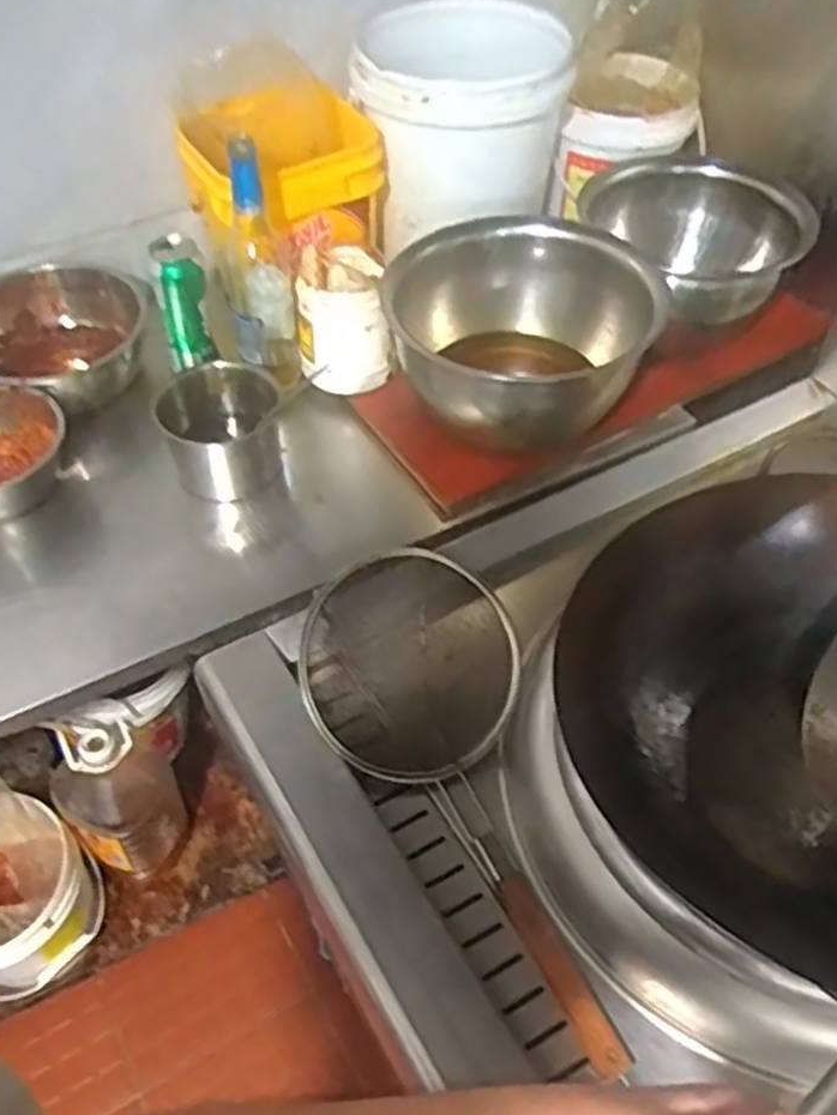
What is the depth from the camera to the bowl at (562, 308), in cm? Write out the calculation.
Edges: (383, 315), (670, 315)
True size across the view: about 31.7 cm
Apparent size = 670 - 383 = 287 px
Focal length: about 870 px
Depth = focal length * true size / apparent size = 870 * 31.7 / 287 = 96.1 cm
